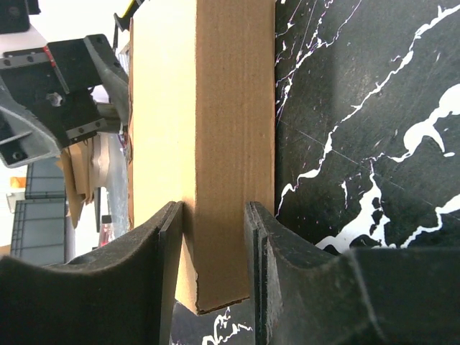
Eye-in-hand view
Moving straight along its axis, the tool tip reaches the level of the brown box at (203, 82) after 3.8 cm.
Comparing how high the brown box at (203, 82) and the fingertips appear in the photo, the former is higher.
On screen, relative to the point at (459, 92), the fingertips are lower.
